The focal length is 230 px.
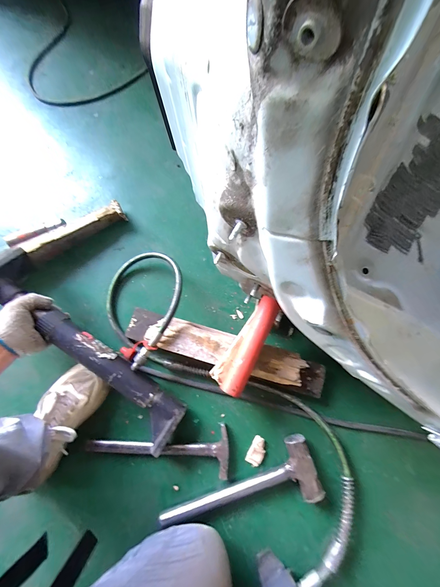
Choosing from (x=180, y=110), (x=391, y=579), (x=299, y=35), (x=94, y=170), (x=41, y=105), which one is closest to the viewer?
(x=299, y=35)

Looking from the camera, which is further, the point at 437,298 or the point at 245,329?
the point at 437,298

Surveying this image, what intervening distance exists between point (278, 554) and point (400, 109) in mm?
942

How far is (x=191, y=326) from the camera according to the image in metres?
0.507

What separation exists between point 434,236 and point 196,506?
0.809 metres

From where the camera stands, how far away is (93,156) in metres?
0.747

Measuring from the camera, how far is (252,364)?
1.412 ft

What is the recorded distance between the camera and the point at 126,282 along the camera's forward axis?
597 mm

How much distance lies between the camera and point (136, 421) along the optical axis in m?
0.512

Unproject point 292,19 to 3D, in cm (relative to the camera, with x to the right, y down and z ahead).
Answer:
(2.5, -9.4, 7.9)

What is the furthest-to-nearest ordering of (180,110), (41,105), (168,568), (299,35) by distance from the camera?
(41,105), (168,568), (180,110), (299,35)

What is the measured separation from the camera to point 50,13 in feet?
2.618

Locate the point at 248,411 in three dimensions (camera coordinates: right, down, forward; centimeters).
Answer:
(6.4, 26.5, 51.7)

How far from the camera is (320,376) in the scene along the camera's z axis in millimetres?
504

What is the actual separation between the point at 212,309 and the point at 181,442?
300 millimetres

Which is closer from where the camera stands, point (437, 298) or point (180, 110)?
point (180, 110)

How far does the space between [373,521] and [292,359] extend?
1.184ft

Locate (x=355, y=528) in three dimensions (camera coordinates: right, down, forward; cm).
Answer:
(27.5, 47.5, 46.7)

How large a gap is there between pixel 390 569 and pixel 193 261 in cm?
76.0

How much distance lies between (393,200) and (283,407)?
56.8 centimetres

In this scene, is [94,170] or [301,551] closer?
[301,551]

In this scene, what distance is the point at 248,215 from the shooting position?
0.196 meters

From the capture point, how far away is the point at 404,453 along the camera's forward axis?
0.493 meters
